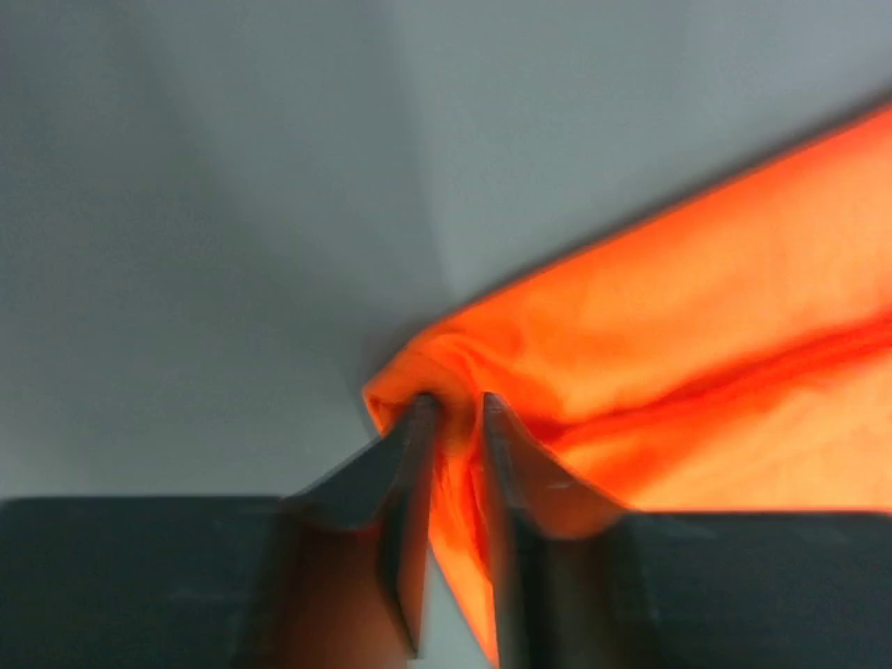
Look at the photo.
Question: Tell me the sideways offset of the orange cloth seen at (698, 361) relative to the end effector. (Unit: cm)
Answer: 7.3 cm right

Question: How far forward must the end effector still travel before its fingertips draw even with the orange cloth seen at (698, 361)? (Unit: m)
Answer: ~0.018 m

